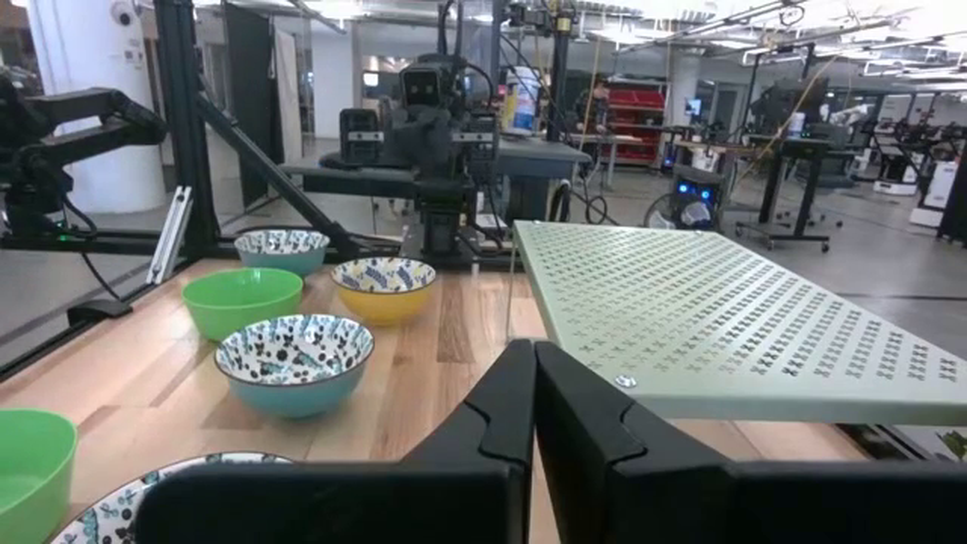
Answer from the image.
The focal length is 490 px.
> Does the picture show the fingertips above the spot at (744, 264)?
No.
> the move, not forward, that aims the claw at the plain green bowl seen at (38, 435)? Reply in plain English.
For the TCP to aim directly at the plain green bowl seen at (38, 435), the required in-plane correction is 29.1 cm to the left and 14.6 cm down.
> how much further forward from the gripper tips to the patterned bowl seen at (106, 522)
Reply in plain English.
To be level with the patterned bowl seen at (106, 522), the gripper must still advance 8.0 cm.
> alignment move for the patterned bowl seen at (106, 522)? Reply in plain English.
Relative to where the gripper currently aims, the patterned bowl seen at (106, 522) lies 19.1 cm to the left and 13.6 cm down.
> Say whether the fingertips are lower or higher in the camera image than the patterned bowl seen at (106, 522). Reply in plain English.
In the camera image, the fingertips appear higher than the patterned bowl seen at (106, 522).
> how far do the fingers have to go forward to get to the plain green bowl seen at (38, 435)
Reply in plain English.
Along the tool axis, the plain green bowl seen at (38, 435) sits beyond the tool tip by 15.5 cm.
